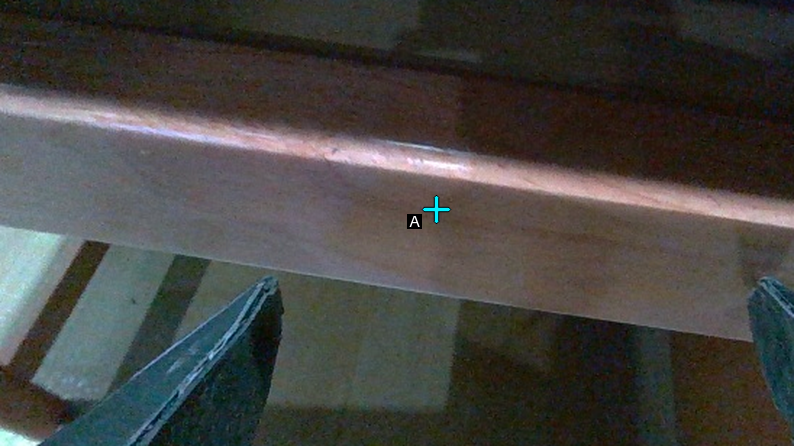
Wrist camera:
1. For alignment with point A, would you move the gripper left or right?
Left.
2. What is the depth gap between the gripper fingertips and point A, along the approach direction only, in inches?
Approx. 0.3 inches.
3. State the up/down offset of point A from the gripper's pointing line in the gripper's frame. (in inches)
0.5 inches up.
